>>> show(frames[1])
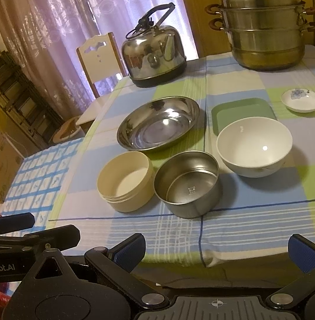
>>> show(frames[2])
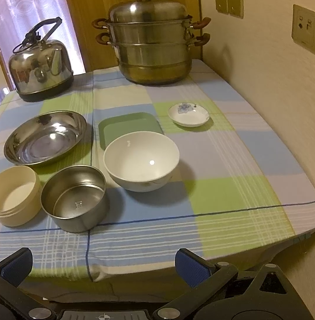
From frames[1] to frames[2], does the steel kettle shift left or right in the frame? Left.
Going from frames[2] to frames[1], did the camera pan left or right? Left.
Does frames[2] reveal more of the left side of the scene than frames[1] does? No.
